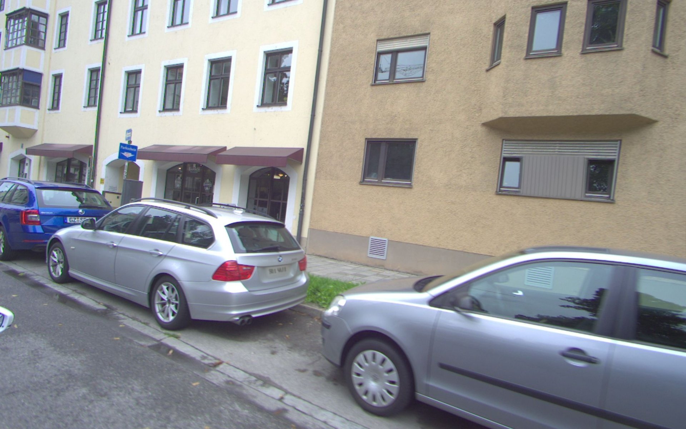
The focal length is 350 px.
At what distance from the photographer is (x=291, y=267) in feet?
14.7

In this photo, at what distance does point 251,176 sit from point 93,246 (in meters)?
8.23

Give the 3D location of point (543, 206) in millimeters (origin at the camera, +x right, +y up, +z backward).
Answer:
(4535, 388, -8050)

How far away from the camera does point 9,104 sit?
19.8 metres

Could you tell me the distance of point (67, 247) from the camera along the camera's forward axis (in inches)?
207

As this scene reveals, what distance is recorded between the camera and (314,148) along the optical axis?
11002 mm

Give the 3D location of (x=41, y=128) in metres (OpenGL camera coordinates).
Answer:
(-16.70, 5.04, -19.41)

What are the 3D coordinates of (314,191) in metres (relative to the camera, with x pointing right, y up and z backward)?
(-0.93, 0.96, -10.95)

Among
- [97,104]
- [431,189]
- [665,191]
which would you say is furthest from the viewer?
[97,104]

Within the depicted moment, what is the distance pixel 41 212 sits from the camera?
6.17 metres

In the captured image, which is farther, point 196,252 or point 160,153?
point 160,153

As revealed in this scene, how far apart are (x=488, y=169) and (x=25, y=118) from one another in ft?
78.5

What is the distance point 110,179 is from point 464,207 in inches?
638

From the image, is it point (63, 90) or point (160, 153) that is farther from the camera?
point (63, 90)

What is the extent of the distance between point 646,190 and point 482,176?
3.16m

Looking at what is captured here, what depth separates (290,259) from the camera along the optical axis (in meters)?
4.46

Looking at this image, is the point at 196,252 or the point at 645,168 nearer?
the point at 196,252

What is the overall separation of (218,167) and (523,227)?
33.6 feet

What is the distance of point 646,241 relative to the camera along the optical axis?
7.21 metres

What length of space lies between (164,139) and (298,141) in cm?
676

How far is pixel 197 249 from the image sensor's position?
13.5ft

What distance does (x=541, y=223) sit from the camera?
807 centimetres

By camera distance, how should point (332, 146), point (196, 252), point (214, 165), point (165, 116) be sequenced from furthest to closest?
1. point (165, 116)
2. point (214, 165)
3. point (332, 146)
4. point (196, 252)
